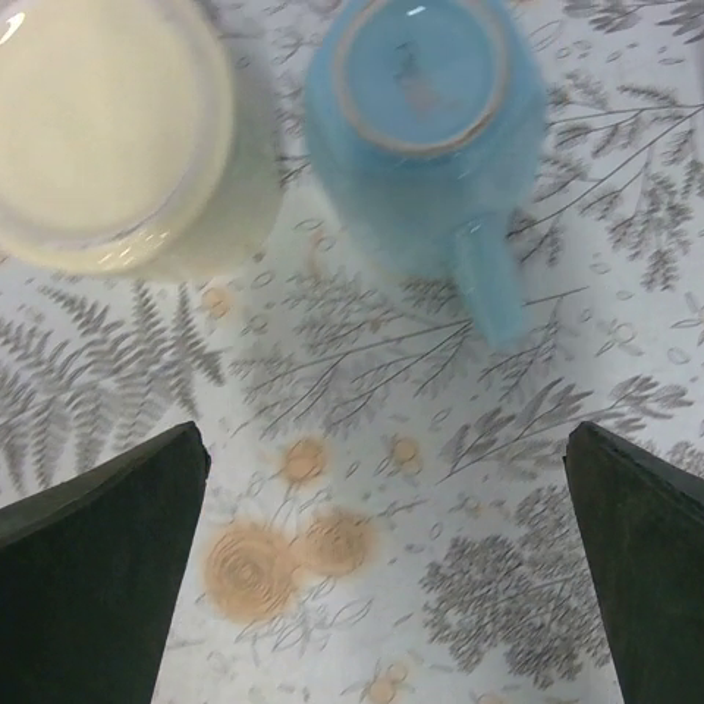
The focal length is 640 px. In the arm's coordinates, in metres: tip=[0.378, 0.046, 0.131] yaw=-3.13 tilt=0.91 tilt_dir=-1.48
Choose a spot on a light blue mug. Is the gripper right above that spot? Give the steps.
Light blue mug: at (420, 87)
Going straight down, the gripper lands at: (416, 409)
Error right in the picture: about 0.008 m
Error up in the picture: about 0.089 m
Picture right, in the arm's axes = (cos(yaw), sin(yaw)) = (cos(-3.13), sin(-3.13)) = (-1.000, -0.012)
Picture up, in the arm's axes = (-sin(yaw), cos(yaw)) = (0.012, -1.000)
Move = error right * picture right + error up * picture up = 0.008 * (-1.000, -0.012) + 0.089 * (0.012, -1.000) = (-0.007, -0.089) m
Goal = tip + move = (0.378, 0.046) + (-0.007, -0.089) = (0.371, -0.043) m
Distance to move = sqrt((-0.007)^2 + (-0.089)^2) = 0.089 m
Lined up (within 0.02 m)? 0.089 >= 0.02, so no
